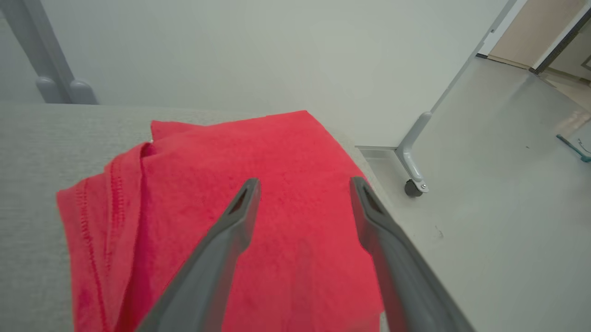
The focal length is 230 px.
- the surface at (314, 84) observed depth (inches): 23.9
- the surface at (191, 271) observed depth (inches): 2.5
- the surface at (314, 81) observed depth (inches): 23.6
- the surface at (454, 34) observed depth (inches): 23.0
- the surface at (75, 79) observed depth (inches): 18.4
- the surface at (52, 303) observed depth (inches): 5.1
